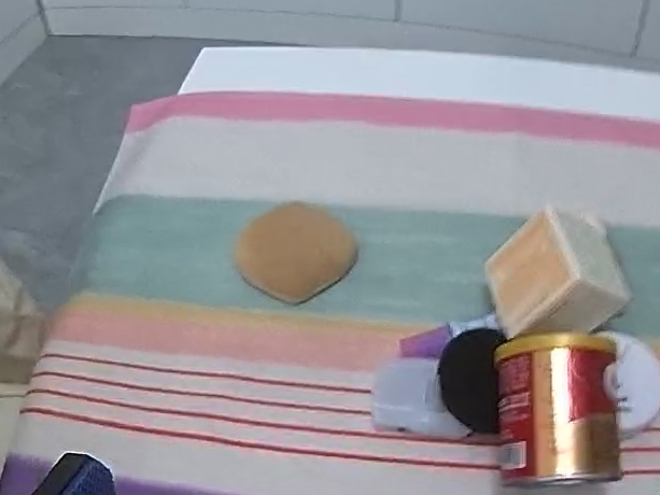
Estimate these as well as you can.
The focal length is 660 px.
Is the brown oval sponge thinner than 36 mm in width?
Options: Yes | No
Answer: No
If the gold lid stays put, which way does the brown oval sponge go to reach it, right or left?
Options: right | left
Answer: right
Going by the picture alone, is the brown oval sponge up or down from the gold lid? One word.
Options: up | down
Answer: up
